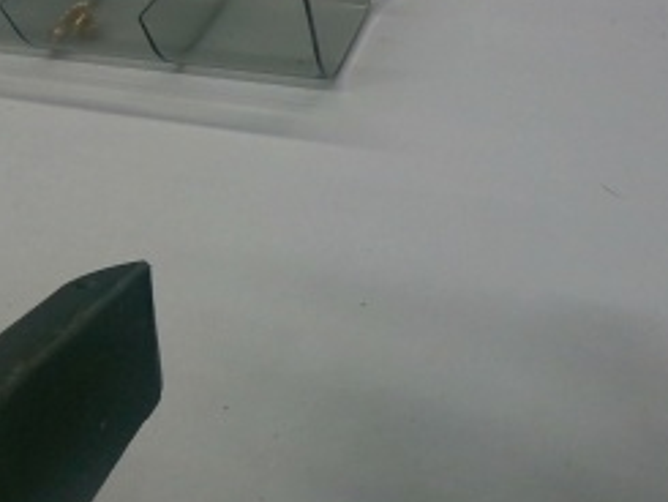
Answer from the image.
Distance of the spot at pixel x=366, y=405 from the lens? The z-distance from the camera to the spot at pixel x=366, y=405 is 132 mm.
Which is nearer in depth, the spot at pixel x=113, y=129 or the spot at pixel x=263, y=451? When the spot at pixel x=113, y=129 and the spot at pixel x=263, y=451 are compared by distance to the camera, the closer is the spot at pixel x=263, y=451.
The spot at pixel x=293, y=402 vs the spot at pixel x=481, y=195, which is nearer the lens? In the depth comparison of the spot at pixel x=293, y=402 and the spot at pixel x=481, y=195, the closer one is the spot at pixel x=293, y=402.
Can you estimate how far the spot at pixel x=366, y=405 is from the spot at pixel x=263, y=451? Between the spot at pixel x=263, y=451 and the spot at pixel x=366, y=405, the distance is 25 mm.
